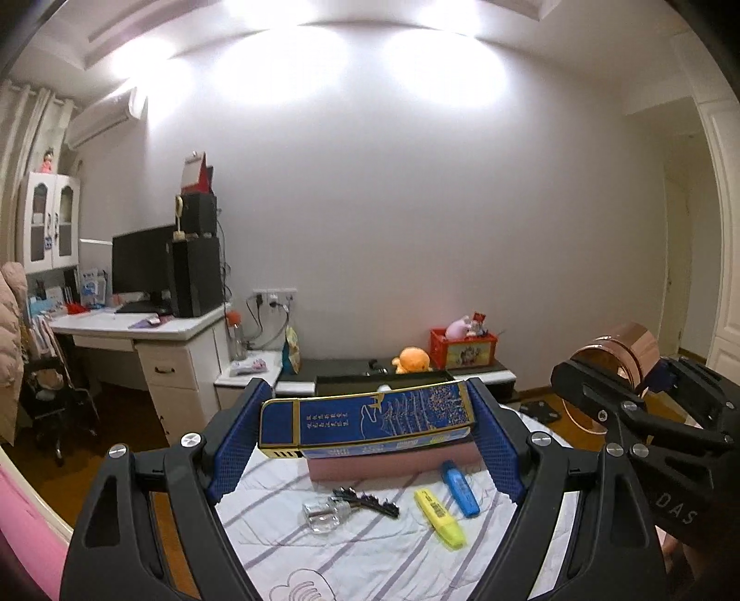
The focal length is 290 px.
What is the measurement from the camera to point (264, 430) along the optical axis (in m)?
0.093

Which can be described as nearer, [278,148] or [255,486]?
[255,486]

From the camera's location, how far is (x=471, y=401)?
98 millimetres

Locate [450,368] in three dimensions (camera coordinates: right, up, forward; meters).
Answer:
(0.451, -0.331, 1.399)

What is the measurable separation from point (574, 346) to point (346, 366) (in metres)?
1.688

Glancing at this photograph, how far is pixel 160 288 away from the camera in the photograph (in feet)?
4.153

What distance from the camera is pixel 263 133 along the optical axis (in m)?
1.308

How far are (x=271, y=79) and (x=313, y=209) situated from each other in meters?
0.902

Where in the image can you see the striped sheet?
[370,555]

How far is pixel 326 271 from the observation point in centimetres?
148.5

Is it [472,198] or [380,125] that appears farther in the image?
[472,198]

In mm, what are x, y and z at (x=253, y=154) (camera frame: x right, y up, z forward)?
(-603, 828, 1329)

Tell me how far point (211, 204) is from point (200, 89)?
36.10 inches

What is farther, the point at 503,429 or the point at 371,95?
the point at 371,95

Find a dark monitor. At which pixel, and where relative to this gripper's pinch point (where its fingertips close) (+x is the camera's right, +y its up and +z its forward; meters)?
(140, 264), offset (-1.259, 0.263, 1.105)

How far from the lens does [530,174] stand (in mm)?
1440

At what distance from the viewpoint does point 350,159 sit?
137.4 centimetres

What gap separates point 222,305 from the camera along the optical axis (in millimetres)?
1376

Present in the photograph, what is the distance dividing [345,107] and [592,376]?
5.478 feet
